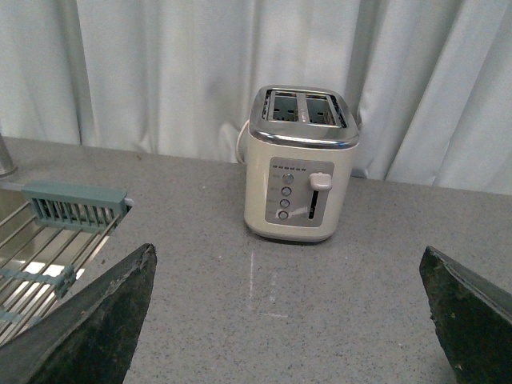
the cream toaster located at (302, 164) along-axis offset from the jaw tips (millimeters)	298
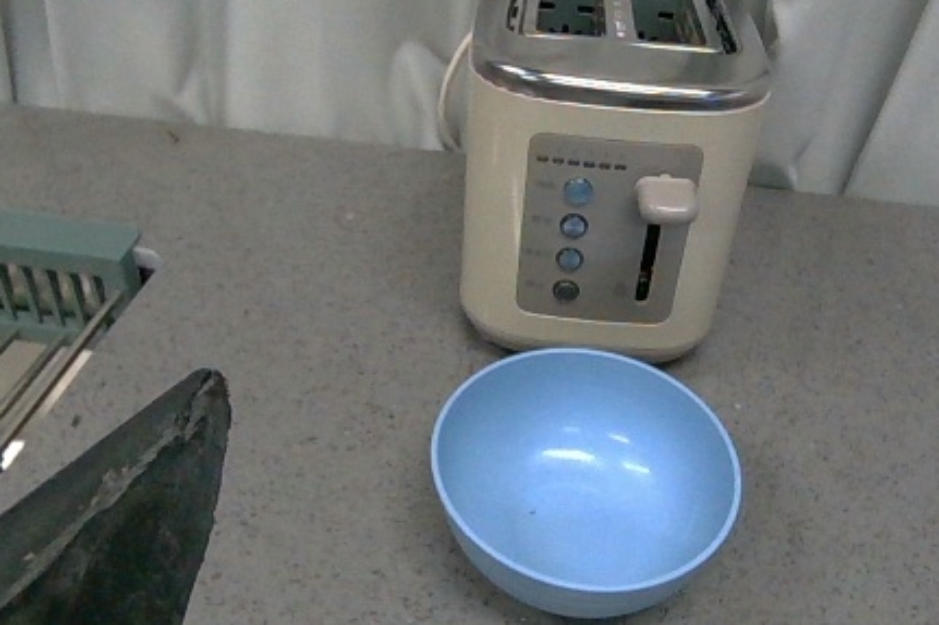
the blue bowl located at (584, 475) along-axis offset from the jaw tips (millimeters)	236
